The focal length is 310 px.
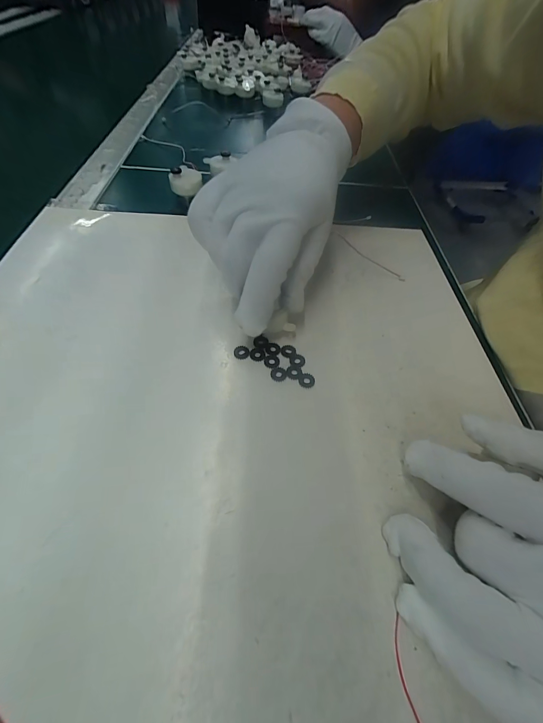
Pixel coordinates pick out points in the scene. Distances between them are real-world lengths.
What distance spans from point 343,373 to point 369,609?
0.127m

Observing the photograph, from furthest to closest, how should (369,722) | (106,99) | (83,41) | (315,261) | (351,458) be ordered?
(106,99)
(83,41)
(315,261)
(351,458)
(369,722)

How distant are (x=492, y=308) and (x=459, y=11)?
228 mm

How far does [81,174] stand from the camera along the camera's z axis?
0.342m

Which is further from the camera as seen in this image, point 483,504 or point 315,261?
point 315,261

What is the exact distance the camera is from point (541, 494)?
12.5 cm

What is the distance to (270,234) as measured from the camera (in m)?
0.187

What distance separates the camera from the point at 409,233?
322 millimetres

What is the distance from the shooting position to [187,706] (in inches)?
4.65

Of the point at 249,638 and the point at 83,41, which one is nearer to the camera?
the point at 249,638

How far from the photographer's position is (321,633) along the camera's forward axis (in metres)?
0.132

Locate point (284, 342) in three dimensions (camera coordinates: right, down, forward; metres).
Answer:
(0.010, -0.014, 0.225)

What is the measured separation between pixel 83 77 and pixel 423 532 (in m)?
1.551

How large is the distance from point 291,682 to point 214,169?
0.403 metres

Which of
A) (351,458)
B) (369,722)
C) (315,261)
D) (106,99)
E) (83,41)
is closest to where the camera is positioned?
(369,722)

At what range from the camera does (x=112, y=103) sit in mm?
1208

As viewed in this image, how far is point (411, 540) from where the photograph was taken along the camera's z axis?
14.1cm

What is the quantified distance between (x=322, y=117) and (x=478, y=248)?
6.019 feet

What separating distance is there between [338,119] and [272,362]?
0.178 meters

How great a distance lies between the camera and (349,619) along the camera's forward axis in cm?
13.6

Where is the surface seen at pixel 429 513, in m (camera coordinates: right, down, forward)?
(0.084, 0.081, 0.164)

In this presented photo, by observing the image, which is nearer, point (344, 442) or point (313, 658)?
point (313, 658)

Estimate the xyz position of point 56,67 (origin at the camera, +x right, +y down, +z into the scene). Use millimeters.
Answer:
(-671, -916, 962)
